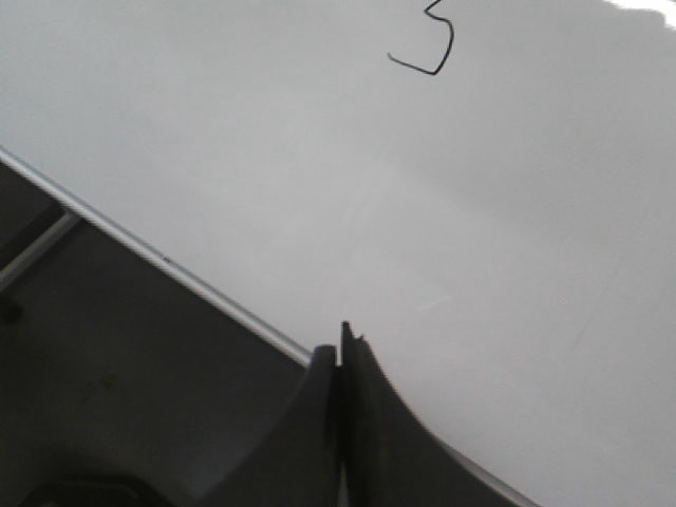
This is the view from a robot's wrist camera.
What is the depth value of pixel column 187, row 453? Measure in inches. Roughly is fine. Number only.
44
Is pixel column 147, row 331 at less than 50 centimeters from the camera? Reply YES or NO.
NO
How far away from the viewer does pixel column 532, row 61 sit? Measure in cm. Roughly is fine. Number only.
32
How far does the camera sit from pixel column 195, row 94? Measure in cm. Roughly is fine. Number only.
44
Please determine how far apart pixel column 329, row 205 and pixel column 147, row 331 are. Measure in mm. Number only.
948
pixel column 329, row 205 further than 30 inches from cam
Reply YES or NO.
NO
